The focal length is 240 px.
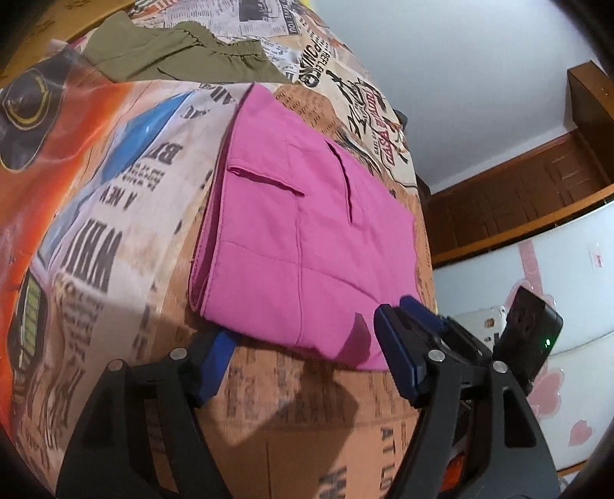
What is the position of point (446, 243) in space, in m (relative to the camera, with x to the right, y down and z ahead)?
(1.305, -0.038, 1.957)

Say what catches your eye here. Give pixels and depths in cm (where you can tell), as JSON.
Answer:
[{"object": "olive green garment", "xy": [173, 53]}, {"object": "newspaper-print bed cover", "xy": [115, 200], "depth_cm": 9.1}, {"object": "wooden cabinet", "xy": [517, 184]}]

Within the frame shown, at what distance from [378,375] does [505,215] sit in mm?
2207

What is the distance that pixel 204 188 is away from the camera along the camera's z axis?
121mm

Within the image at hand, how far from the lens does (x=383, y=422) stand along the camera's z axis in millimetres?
118

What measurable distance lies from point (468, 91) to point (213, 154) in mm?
1928

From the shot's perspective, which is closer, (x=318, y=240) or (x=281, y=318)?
(x=281, y=318)

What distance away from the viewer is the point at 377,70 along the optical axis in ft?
3.861

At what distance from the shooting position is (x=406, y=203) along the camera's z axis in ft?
1.433

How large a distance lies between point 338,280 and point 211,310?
0.073 meters

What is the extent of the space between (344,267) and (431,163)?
7.556 ft

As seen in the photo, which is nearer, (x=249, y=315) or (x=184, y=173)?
(x=249, y=315)

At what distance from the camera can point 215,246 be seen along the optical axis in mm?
92

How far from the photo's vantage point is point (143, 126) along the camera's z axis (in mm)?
131

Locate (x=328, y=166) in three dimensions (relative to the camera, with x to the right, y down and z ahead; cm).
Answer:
(1.4, -5.8, 16.4)

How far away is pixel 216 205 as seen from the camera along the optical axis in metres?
0.109

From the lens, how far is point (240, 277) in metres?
0.093

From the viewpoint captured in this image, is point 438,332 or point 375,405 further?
point 438,332
